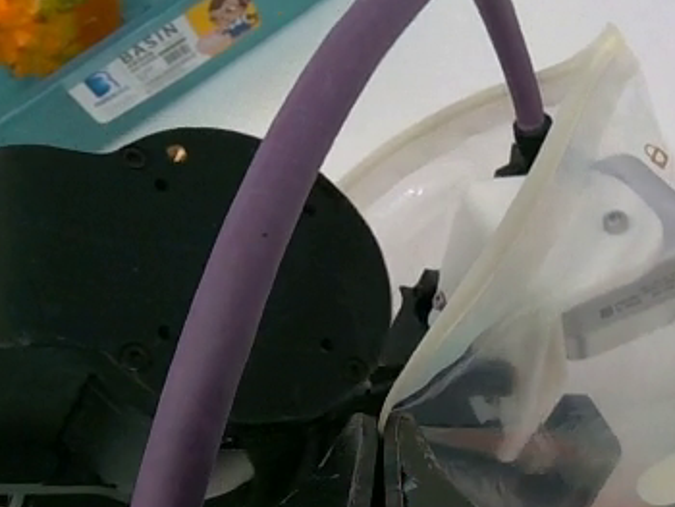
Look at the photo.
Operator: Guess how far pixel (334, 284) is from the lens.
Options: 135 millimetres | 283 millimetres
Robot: 135 millimetres
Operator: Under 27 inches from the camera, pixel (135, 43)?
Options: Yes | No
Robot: Yes
